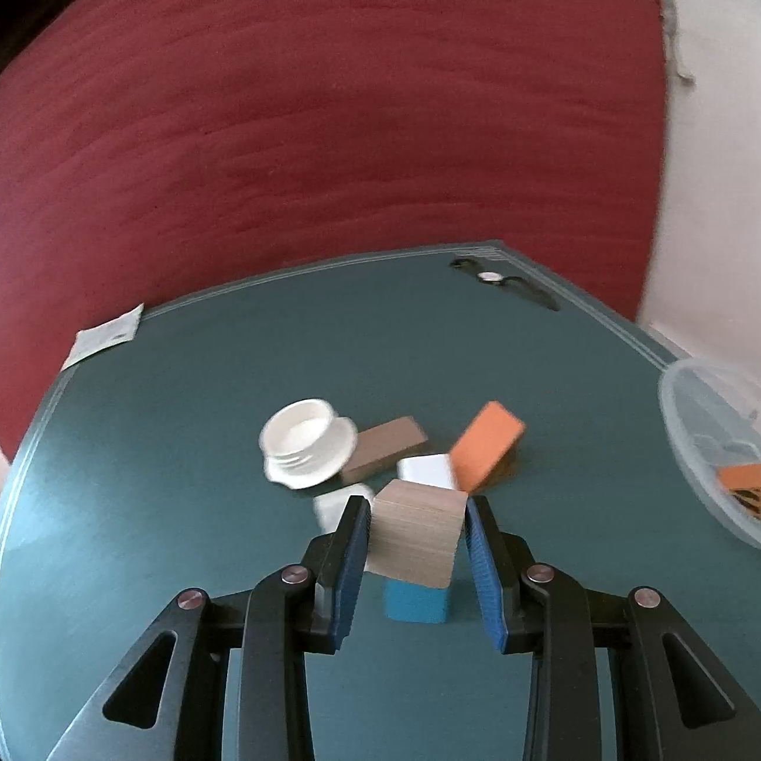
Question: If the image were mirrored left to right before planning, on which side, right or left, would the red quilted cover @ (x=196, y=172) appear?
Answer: right

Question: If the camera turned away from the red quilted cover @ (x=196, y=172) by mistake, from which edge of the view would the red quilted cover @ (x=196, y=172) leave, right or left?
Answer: left

